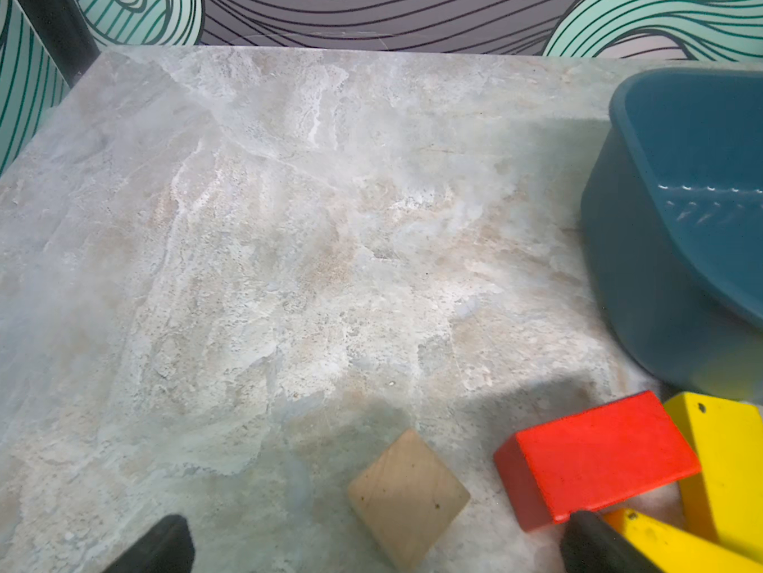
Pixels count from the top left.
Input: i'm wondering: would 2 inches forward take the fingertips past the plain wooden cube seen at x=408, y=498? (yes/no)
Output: Yes
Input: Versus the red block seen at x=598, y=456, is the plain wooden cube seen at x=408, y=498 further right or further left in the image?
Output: Left
